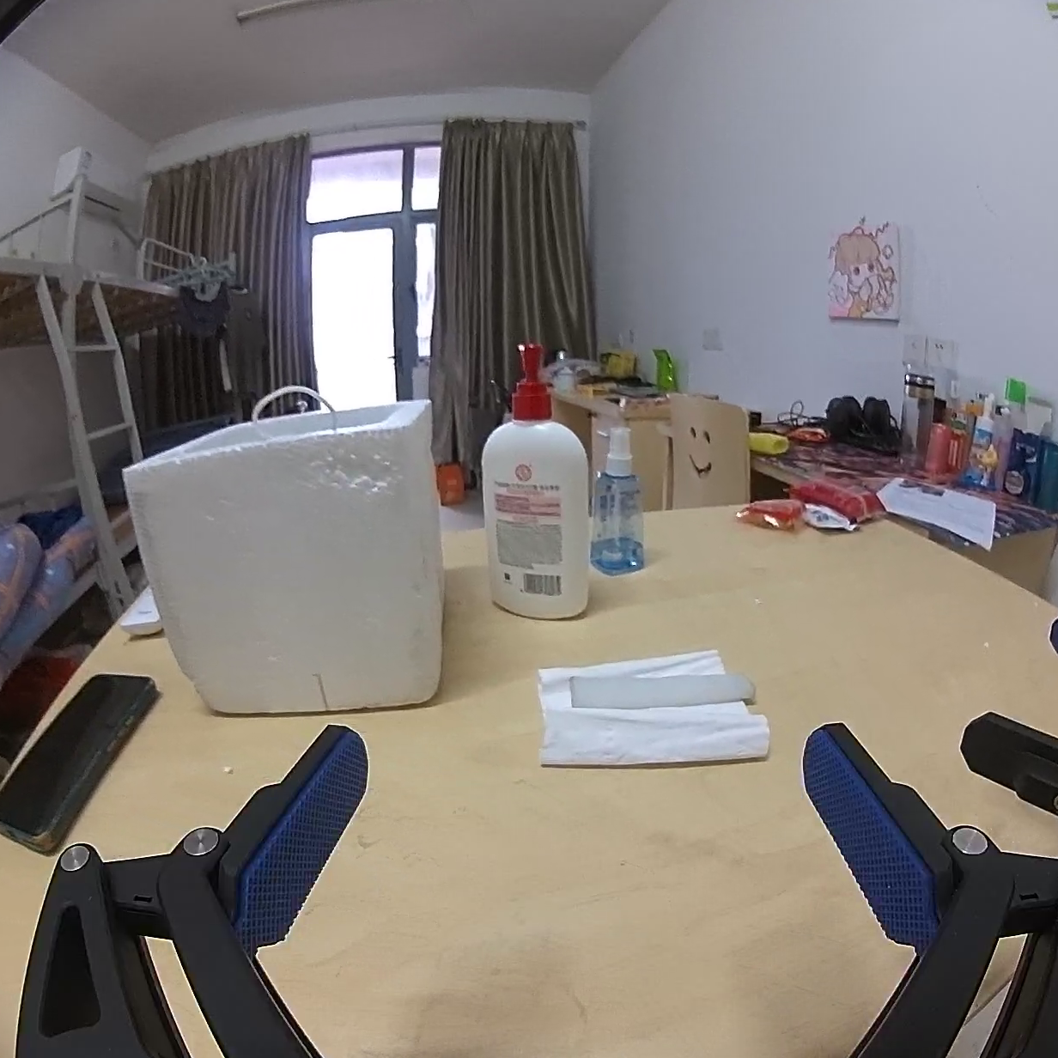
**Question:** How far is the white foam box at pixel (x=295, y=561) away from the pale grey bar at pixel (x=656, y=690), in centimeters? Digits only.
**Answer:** 21

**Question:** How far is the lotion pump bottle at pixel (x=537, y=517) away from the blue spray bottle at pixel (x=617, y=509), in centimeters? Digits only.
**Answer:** 11

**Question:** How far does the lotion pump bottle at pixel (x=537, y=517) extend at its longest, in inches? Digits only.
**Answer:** 8

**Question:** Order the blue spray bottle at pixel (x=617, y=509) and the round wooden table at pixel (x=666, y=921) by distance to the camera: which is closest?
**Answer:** round wooden table

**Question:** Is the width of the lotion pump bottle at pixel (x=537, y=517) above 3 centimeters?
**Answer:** Yes

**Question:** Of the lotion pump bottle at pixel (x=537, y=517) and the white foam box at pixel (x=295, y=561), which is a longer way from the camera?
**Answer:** lotion pump bottle

